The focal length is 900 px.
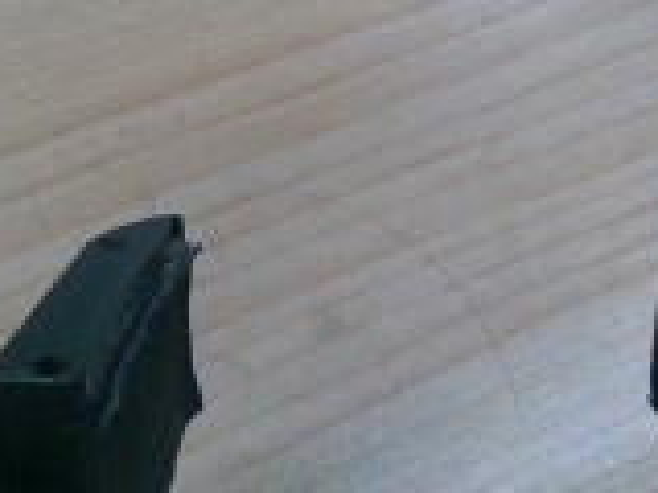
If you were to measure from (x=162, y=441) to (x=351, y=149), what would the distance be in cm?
8.8

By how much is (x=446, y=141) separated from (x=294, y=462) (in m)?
0.067

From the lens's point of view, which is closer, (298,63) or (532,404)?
(532,404)

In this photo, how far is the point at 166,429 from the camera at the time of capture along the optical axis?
9.2 centimetres

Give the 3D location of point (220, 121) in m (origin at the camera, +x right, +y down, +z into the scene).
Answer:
(-0.021, -0.024, 0.173)

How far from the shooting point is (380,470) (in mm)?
134

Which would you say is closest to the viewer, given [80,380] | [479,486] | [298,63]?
[80,380]

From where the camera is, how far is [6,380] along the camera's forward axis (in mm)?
69

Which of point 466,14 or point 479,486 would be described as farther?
point 466,14

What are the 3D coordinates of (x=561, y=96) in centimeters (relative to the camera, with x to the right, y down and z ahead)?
(4.5, -2.9, 17.2)

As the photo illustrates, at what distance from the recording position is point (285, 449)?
13.6cm

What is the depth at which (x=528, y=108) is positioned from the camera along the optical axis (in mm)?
171

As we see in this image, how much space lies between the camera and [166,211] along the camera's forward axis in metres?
0.162

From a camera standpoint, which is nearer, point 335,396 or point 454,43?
point 335,396

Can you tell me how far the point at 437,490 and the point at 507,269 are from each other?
1.59 inches

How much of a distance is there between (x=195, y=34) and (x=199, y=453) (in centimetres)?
9.1

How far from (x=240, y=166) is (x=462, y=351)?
54 millimetres

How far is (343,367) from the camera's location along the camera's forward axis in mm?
143

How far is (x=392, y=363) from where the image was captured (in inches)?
5.63

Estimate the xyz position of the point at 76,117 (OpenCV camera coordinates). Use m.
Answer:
(-0.050, -0.025, 0.175)

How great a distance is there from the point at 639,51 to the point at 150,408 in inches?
5.25

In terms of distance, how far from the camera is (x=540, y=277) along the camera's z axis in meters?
0.151

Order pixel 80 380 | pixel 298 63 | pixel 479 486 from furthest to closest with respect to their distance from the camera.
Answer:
pixel 298 63 → pixel 479 486 → pixel 80 380
